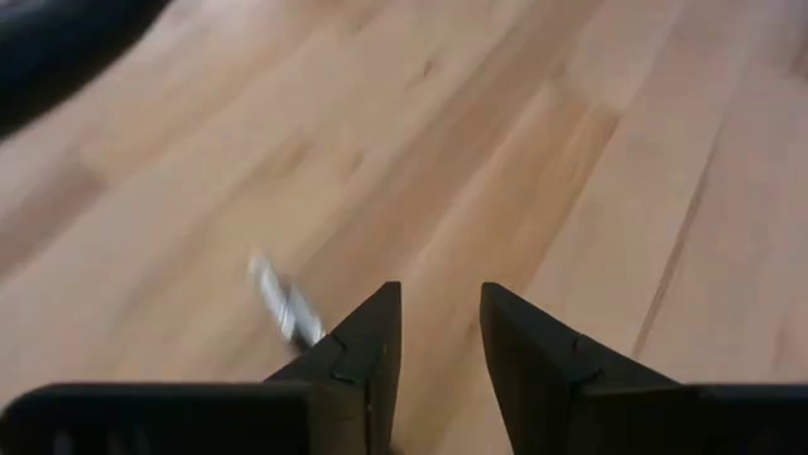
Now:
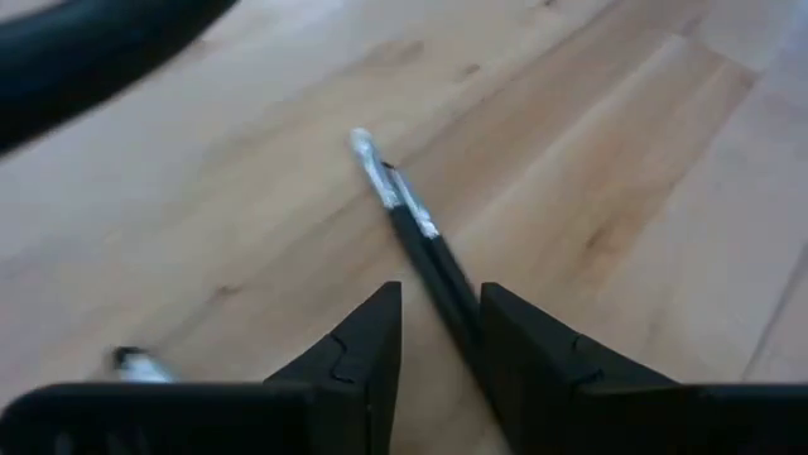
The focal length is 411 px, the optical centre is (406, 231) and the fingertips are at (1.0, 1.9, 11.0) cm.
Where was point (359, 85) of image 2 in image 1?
[254, 202]
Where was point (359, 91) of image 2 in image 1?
[255, 209]
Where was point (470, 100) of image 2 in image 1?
[357, 199]
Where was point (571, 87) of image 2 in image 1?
[452, 163]
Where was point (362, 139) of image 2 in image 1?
[260, 267]
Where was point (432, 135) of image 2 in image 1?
[326, 244]
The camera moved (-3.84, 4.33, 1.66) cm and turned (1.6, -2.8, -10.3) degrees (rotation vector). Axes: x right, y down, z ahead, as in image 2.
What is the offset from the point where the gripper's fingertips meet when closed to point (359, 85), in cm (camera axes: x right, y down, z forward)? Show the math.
Same point in image 1: (254, 202)
Lens distortion: small
Without the rotation = (254, 202) rotated by (-1.6, 2.8, 10.3) degrees = (283, 189)
Shift in y = 189 − 85 = 104 px
Pixels from centre = 189 − 231 = -42 px
Depth = (focal length × move down − pixels from centre × move ahead) ÷ shift = (411 × 4.33 − (-42) × 1.66) ÷ 104 = (1779.63 − (-69.72)) ÷ 104 = 1849.35 ÷ 104 = 17.8 cm
Right of the camera = (x − centre x) × depth ÷ focal length = (359 − 406) × 17.8 ÷ 411 = -2.0 cm
Down from the camera = (y − centre y) × depth ÷ focal length = (85 − 231) × 17.8 ÷ 411 = -6.3 cm
Offset = (right, down, depth) − fingertips = (-2.0, -6.3, 17.8) − (1.0, 1.9, 11.0) = (-3.0, -8.2, 6.8) cm
Between the fingers? no
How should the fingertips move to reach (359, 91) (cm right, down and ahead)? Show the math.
Same point in image 1: (255, 209)
Lens distortion: small
Without the rotation = (255, 209) rotated by (-1.6, 2.8, 10.3) degrees = (283, 196)
Shift in y = 196 − 91 = 105 px
Pixels from centre = 196 − 231 = -35 px
Depth = (focal length × move down − pixels from centre × move ahead) ÷ shift = (411 × 4.33 − (-35) × 1.66) ÷ 105 = (1779.63 − (-58.1)) ÷ 105 = 1837.73 ÷ 105 = 17.5 cm
Right of the camera = (x − centre x) × depth ÷ focal length = (359 − 406) × 17.5 ÷ 411 = -2.0 cm
Down from the camera = (y − centre y) × depth ÷ focal length = (91 − 231) × 17.5 ÷ 411 = -6.0 cm
Offset = (right, down, depth) − fingertips = (-2.0, -6.0, 17.5) − (1.0, 1.9, 11.0) = (-3.0, -7.9, 6.5) cm
Between the fingers? no
